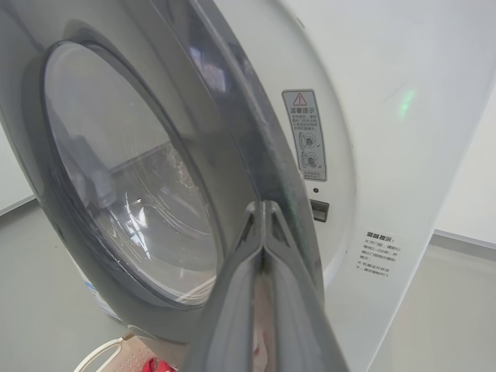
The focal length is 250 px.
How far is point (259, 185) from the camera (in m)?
0.119
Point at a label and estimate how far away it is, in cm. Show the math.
Location: (298, 98)
Endpoints: (297, 90), (318, 179)
Size in the image = √((318 - 297)² + (179 - 90)²) = 91 px
Physical size ≈ 8.0 cm
Depth = focal length × physical size / size in the image = 250 × 8.0 / 91 = 22.0 cm
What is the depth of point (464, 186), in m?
0.728
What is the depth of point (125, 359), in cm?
45.0
